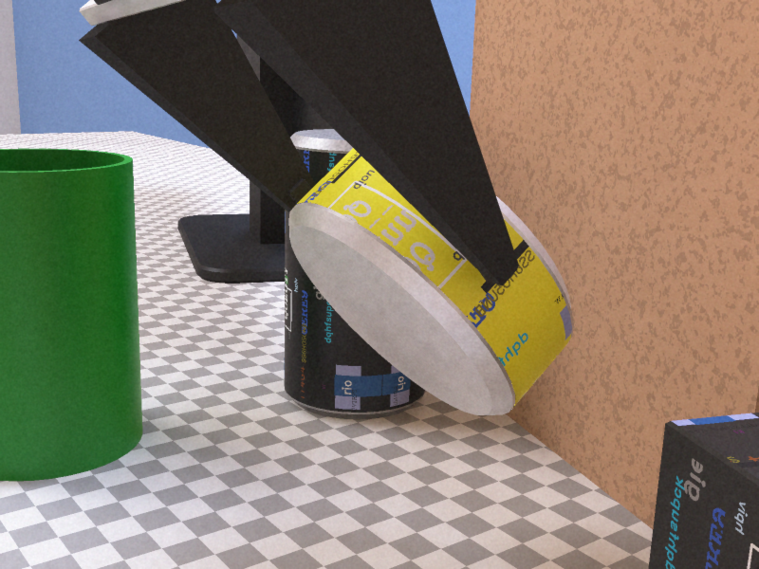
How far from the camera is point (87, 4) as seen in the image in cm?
26.3

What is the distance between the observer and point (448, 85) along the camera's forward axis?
190 millimetres

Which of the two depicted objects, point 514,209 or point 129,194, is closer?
point 129,194

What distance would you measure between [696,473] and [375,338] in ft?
0.388

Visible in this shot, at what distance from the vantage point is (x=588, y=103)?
336mm

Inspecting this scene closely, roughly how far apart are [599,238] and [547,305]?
0.355 ft

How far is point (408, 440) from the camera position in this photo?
38.0 cm

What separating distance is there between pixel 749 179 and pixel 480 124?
0.174 metres

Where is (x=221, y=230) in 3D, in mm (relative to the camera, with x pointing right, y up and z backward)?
(-131, 45, -754)

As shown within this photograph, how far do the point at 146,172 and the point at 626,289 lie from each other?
940 millimetres

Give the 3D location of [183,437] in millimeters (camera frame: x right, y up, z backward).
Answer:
(-81, -64, -376)

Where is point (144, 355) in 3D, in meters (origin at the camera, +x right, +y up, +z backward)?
(-0.123, -0.037, -0.475)

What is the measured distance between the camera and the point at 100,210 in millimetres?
328

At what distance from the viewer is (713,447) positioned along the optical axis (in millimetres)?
188

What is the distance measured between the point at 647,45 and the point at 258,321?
30.5 centimetres

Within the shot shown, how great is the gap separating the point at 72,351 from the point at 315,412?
0.379 ft

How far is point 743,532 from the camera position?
0.178 meters

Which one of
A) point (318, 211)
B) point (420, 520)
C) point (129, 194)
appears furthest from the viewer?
point (129, 194)

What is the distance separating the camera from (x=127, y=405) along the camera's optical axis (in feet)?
1.170

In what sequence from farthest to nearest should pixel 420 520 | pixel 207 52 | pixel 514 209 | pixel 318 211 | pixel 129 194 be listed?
pixel 514 209 > pixel 129 194 > pixel 420 520 > pixel 207 52 > pixel 318 211

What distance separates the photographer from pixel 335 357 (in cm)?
39.0

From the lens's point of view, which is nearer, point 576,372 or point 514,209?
point 576,372

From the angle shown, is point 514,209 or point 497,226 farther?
point 514,209
